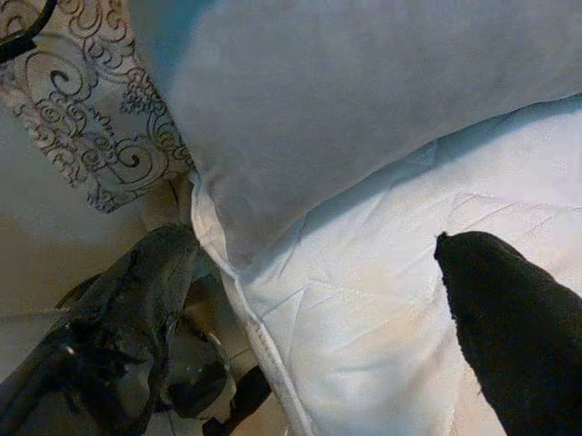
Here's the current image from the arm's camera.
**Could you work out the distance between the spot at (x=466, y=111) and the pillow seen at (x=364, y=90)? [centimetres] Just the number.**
8.5

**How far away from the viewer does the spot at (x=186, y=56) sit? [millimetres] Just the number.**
209

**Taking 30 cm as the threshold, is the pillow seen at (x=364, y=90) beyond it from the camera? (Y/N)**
N

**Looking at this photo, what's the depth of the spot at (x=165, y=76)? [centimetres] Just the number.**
22.3

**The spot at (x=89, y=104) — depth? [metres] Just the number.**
0.289

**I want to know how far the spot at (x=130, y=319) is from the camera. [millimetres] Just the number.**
67

